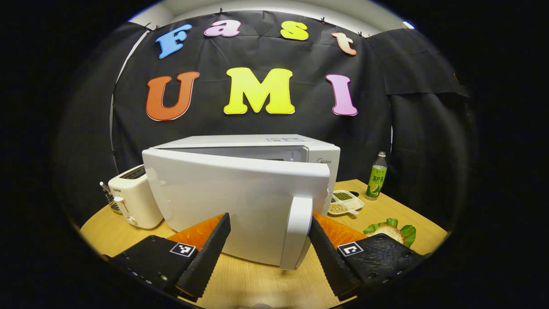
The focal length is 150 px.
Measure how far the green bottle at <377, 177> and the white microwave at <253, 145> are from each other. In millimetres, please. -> 436 millimetres
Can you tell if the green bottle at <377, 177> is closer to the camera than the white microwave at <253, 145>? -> no
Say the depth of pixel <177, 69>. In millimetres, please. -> 484 millimetres
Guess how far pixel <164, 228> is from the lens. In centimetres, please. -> 25.9 centimetres
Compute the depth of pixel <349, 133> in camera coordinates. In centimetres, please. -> 70.4 centimetres
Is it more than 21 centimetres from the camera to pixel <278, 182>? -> no
